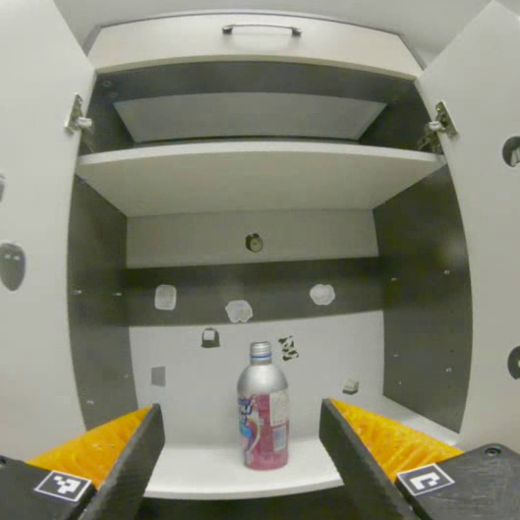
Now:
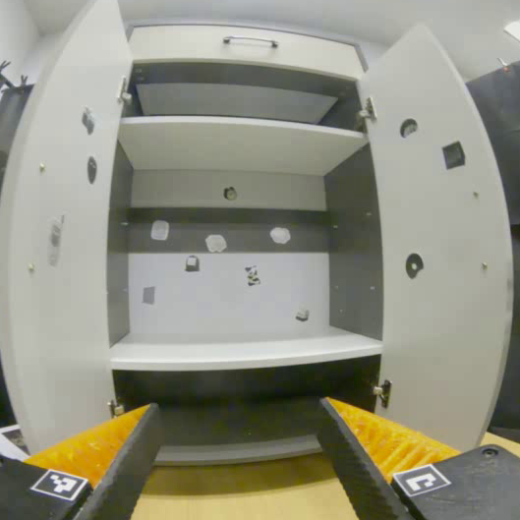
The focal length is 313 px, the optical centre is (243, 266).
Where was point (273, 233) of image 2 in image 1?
[313, 292]
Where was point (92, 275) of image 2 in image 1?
[50, 417]
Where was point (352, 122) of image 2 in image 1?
[415, 138]
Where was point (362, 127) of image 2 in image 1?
[432, 145]
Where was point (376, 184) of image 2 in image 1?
[463, 227]
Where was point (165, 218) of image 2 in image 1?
[172, 282]
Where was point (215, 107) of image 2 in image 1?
[224, 126]
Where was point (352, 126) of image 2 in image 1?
[415, 144]
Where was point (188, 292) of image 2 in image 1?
[207, 372]
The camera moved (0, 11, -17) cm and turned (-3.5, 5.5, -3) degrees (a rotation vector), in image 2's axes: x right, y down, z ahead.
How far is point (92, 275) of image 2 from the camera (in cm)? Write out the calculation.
Same point in image 1: (50, 417)
Lens distortion: too large to triangulate
Depth by eye ≈ 36.2 cm
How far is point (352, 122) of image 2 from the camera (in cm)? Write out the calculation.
Same point in image 1: (415, 138)
Lens distortion: too large to triangulate
Depth by eye ≈ 57.7 cm
